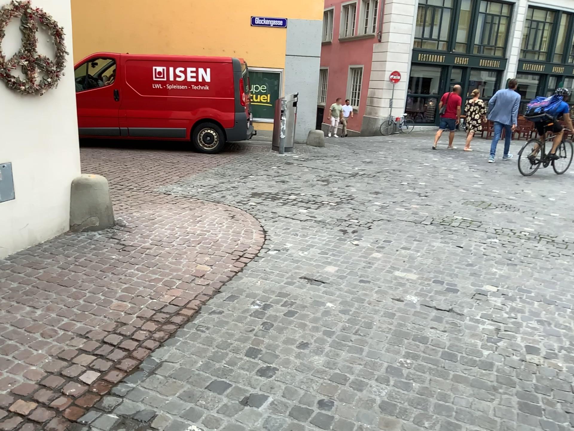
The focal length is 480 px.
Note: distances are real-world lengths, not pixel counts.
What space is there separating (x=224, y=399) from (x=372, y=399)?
708 millimetres

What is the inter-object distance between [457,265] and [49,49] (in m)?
3.83

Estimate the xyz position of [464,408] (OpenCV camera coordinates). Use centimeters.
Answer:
(85, 90, 223)

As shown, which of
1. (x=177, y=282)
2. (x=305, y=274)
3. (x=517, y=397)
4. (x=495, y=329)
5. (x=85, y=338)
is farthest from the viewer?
(x=305, y=274)

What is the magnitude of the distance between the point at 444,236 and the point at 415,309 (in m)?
1.85

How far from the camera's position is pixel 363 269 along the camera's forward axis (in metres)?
3.91

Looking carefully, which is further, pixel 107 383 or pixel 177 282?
pixel 177 282

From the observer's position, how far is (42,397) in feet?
7.35

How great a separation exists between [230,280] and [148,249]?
0.92 metres

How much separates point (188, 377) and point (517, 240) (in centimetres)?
374

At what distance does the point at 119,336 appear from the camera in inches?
109

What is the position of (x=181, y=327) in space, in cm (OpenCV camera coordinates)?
(-62, 69, 294)

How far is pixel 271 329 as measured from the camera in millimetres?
2922

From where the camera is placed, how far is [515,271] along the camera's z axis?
395 cm

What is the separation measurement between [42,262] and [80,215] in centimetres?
78

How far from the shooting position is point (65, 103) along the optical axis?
4148 millimetres

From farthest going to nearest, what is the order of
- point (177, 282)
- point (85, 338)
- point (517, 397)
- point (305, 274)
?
point (305, 274), point (177, 282), point (85, 338), point (517, 397)

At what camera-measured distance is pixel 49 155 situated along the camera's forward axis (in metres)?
4.04

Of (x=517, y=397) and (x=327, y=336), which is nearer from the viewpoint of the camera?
(x=517, y=397)

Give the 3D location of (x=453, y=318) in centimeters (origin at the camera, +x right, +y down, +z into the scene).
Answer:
(111, 67, 309)

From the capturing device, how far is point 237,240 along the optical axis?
4539mm

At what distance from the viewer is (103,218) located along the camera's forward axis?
448 centimetres
